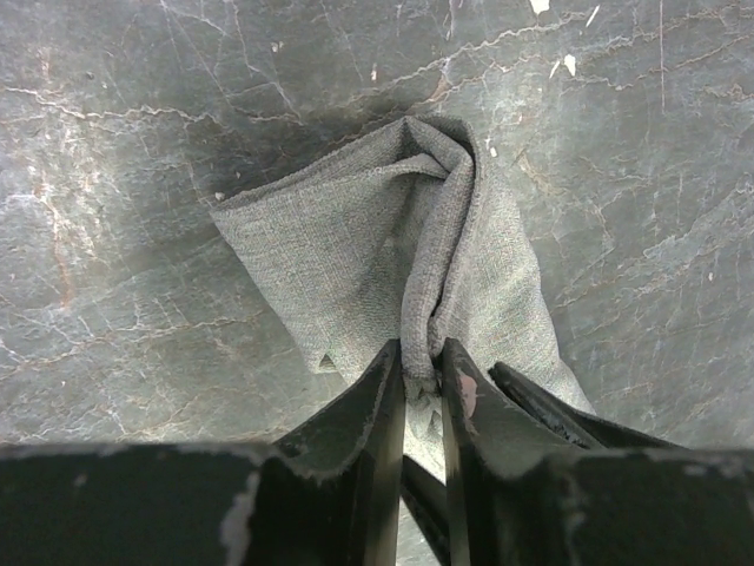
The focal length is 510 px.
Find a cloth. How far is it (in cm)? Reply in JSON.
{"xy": [381, 244], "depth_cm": 16.4}
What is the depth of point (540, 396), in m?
0.137
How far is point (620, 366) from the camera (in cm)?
28.2
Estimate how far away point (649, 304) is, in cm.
26.9
